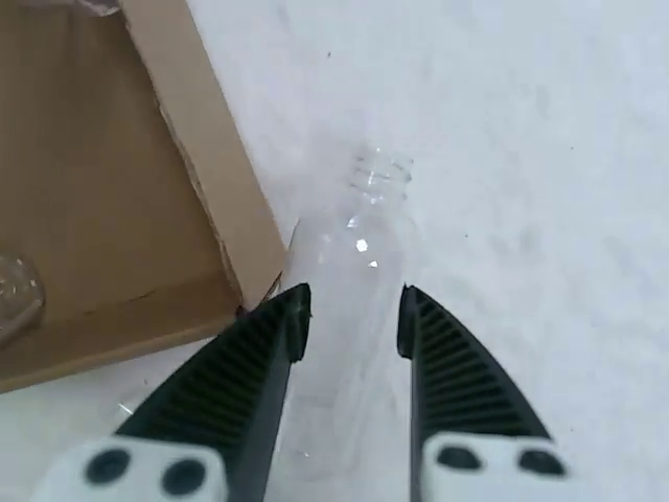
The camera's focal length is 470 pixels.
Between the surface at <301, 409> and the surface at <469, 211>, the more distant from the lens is the surface at <301, 409>.
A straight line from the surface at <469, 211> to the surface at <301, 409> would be 10.9 centimetres long.
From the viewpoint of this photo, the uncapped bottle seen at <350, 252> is 18.0 centimetres away.
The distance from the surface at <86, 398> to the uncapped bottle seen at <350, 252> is 14.1 centimetres.
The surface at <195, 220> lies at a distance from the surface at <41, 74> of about 7.9 centimetres.
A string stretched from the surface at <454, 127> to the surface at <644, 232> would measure 7.3 centimetres.
